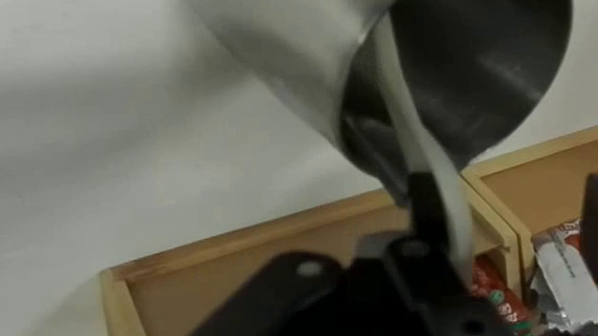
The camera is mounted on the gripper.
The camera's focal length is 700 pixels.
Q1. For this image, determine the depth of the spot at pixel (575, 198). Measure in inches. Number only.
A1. 12.9

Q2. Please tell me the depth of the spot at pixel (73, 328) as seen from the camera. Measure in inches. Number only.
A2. 11.2

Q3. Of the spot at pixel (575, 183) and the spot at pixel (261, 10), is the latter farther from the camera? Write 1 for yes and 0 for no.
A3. 0

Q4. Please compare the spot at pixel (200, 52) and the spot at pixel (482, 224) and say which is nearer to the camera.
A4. spot at pixel (200, 52)

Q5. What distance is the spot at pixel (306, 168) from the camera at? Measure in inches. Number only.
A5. 11.3

